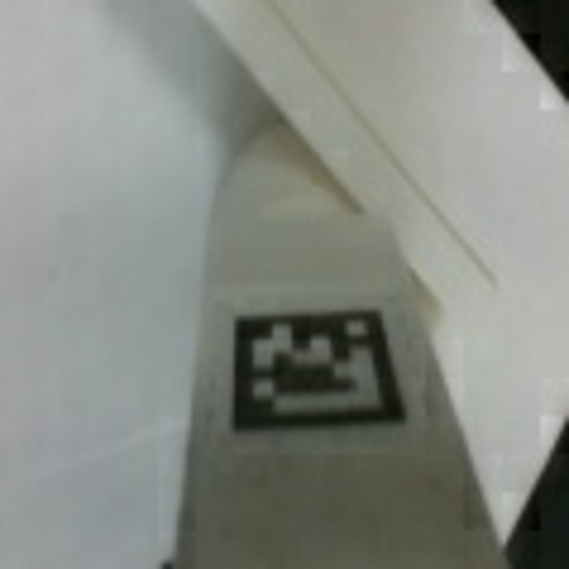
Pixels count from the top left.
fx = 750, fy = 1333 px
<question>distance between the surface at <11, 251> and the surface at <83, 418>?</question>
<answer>Straight line: 26 millimetres.</answer>
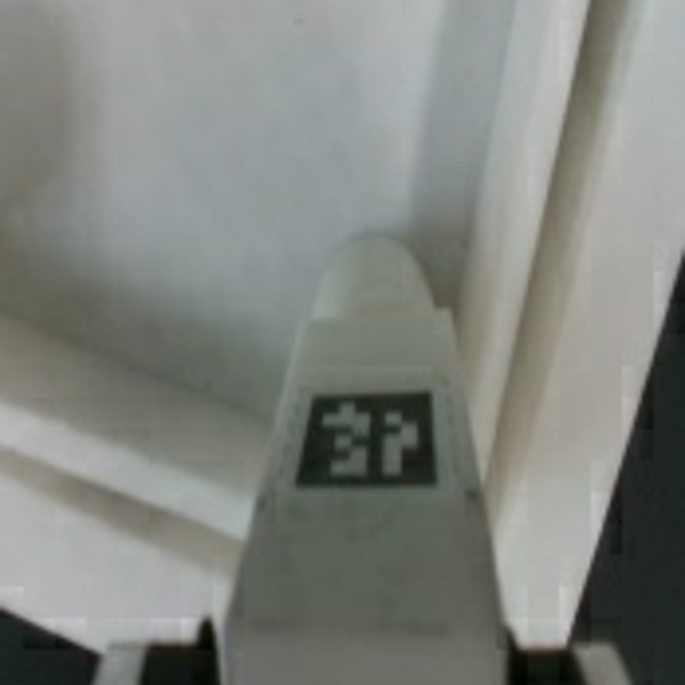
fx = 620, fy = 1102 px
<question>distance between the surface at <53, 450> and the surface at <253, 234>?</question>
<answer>Straight line: 57 millimetres.</answer>
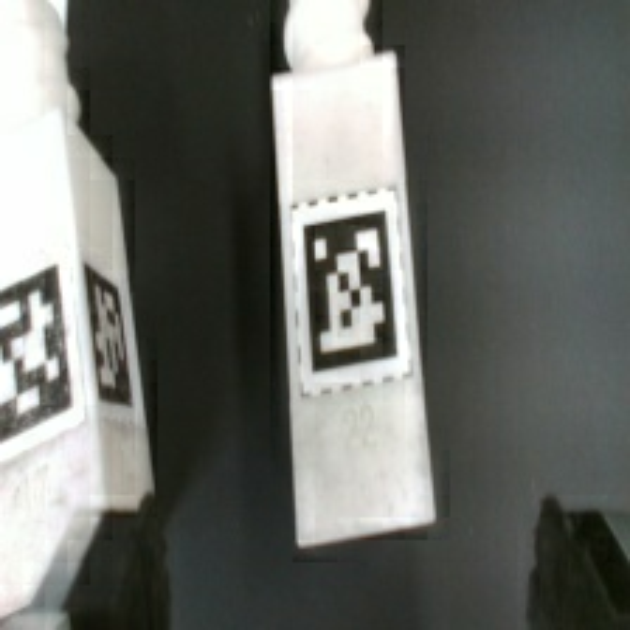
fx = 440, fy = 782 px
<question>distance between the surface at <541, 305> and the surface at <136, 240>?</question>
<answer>Straight line: 124 millimetres.</answer>
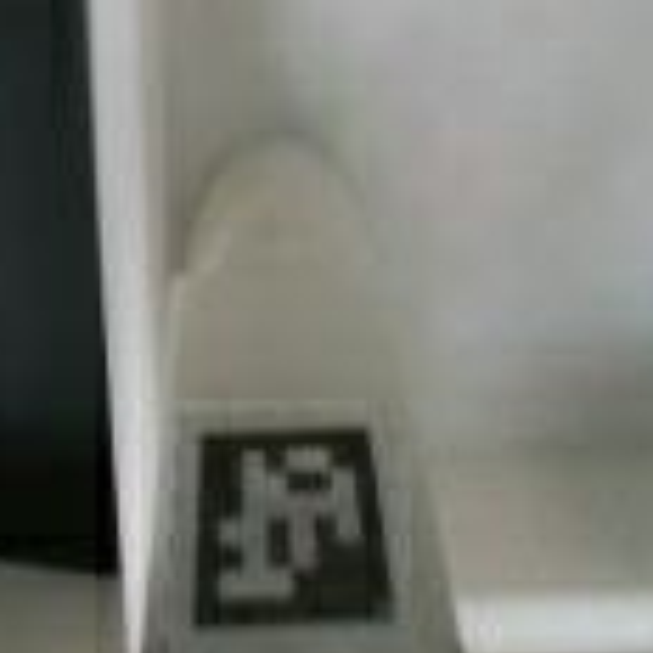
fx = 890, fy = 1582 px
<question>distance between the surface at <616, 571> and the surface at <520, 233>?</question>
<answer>Straight line: 40 millimetres.</answer>
